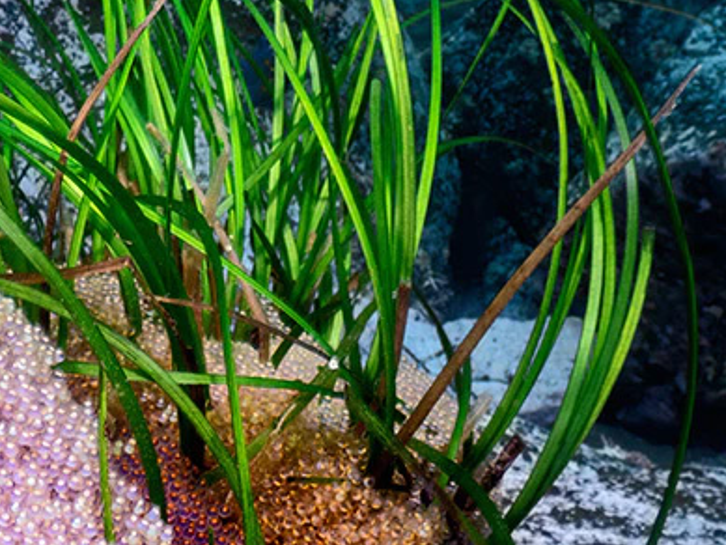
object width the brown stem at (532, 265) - 0.3 centimetres
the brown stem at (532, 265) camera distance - 23.4 centimetres
